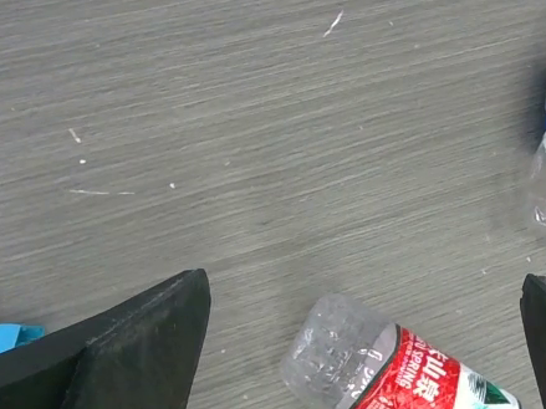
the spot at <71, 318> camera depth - 336 millimeters
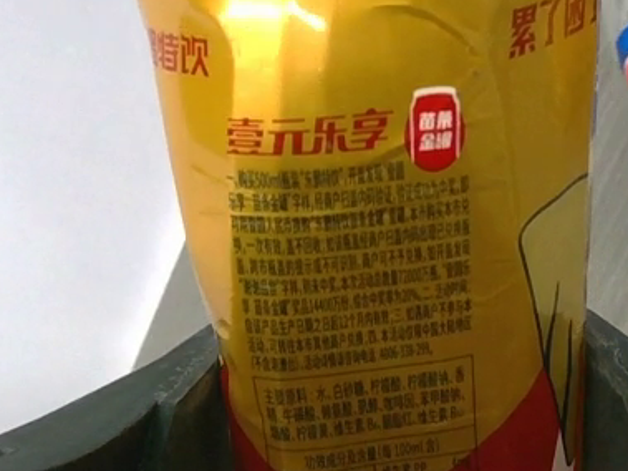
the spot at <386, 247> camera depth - 92 millimeters
